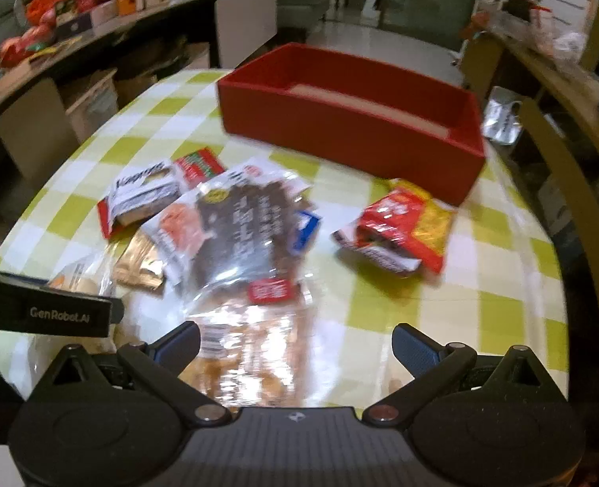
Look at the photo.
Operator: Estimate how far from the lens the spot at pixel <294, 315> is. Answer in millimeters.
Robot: Somewhere near 177 millimeters.
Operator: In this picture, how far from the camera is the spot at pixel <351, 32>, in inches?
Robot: Maybe 63.4 inches.
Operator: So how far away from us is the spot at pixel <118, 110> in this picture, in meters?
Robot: That's 0.587 meters.
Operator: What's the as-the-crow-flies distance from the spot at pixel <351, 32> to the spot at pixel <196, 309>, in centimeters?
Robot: Around 209.9 centimeters, point to point.
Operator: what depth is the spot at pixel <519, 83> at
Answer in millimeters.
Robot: 702 millimeters, roughly.
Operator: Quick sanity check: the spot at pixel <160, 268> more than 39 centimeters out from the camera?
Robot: No.
